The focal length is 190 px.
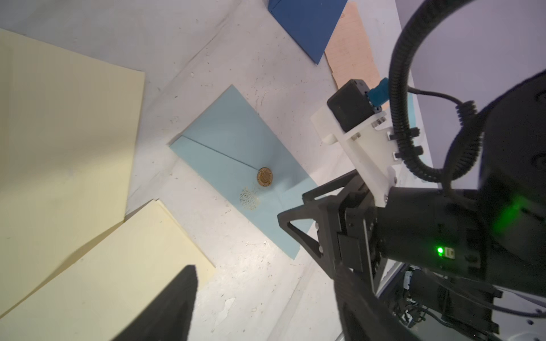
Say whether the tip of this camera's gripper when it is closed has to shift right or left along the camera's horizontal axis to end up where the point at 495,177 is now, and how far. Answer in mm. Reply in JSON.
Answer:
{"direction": "right", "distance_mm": 92}

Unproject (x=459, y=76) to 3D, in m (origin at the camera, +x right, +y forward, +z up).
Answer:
(0.463, 0.464, 0.208)

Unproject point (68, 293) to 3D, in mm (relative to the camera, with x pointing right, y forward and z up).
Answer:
(-175, 167, -103)

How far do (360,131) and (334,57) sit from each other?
26.8 centimetres

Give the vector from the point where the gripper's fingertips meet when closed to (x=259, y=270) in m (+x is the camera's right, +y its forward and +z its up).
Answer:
(-0.012, 0.165, -0.080)

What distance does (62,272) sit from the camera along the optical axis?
0.165 m

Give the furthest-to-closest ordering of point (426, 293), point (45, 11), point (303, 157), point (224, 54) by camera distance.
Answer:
point (426, 293) → point (303, 157) → point (224, 54) → point (45, 11)

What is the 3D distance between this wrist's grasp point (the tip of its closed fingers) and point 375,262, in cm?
10.1

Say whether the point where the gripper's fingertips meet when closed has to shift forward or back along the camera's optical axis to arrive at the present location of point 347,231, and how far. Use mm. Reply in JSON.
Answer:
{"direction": "forward", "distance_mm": 46}

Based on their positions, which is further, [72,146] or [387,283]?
[387,283]

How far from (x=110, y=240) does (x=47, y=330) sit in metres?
0.076

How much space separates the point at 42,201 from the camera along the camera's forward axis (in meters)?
0.161

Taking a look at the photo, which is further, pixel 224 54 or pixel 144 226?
pixel 224 54

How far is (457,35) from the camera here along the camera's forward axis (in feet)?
1.462

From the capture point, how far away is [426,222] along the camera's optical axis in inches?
5.20

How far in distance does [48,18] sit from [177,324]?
257mm

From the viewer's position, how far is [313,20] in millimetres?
326

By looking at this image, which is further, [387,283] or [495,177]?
[387,283]

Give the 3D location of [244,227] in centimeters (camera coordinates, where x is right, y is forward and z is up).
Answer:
(-3.1, 25.2, -7.2)

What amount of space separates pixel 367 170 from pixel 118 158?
22.9cm

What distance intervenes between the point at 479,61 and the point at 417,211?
53.7cm

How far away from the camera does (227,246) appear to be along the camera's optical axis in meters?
0.240

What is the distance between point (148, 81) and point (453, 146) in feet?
0.868

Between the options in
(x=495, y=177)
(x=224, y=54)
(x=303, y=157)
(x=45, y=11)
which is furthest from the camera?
(x=303, y=157)

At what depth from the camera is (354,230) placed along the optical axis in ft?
0.451

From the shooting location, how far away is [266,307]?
10.32 inches

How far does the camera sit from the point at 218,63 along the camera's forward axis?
0.244 meters
